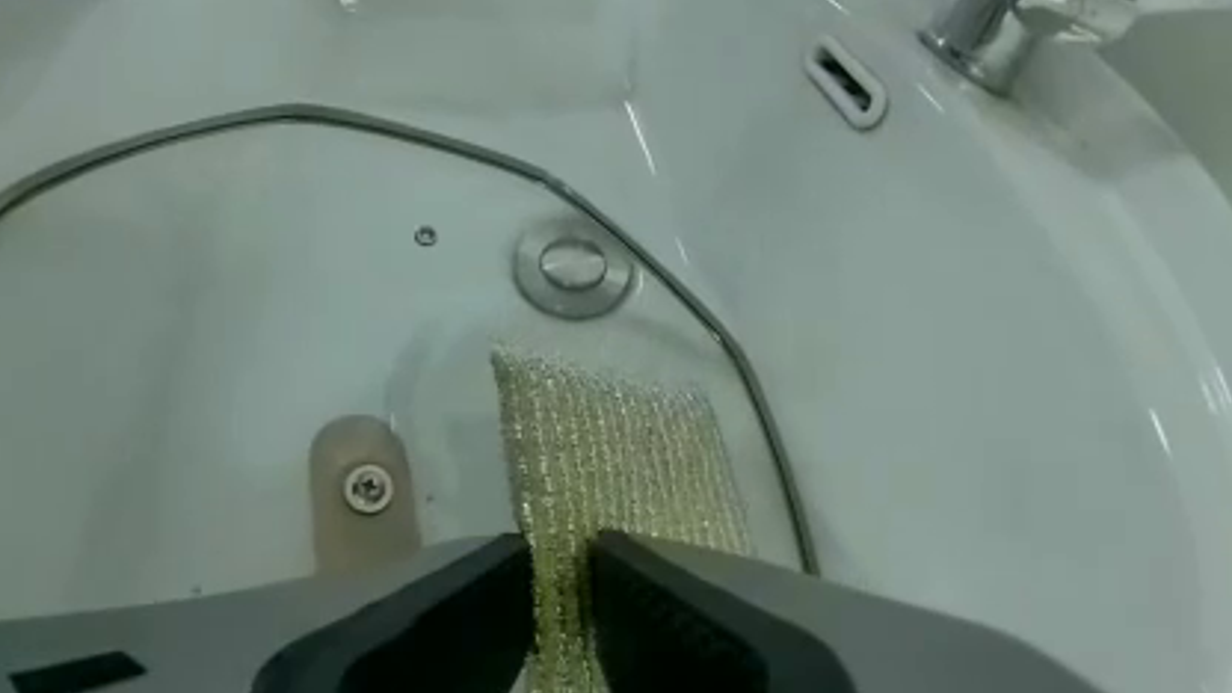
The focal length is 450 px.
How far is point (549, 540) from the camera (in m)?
0.114
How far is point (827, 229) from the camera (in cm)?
16.2
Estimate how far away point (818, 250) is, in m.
0.166
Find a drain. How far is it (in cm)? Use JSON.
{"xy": [567, 265], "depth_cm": 23.7}
